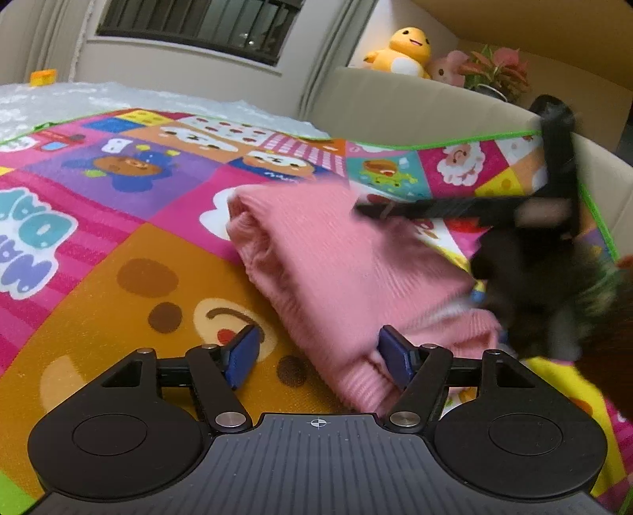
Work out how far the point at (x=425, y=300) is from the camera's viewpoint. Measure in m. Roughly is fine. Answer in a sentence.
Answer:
In camera coordinates, the point at (x=425, y=300) has a depth of 0.15 m.
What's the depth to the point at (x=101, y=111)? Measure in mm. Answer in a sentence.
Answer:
From the lens, the point at (x=101, y=111) is about 444 mm away.
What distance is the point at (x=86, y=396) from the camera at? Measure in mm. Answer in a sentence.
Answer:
Looking through the camera, the point at (x=86, y=396) is about 55 mm away.
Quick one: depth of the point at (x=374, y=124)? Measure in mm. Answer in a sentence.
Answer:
The z-distance from the camera to the point at (x=374, y=124) is 859 mm.
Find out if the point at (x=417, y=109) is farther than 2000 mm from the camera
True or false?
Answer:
False.
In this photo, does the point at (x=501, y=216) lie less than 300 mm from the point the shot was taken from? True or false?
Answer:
True.
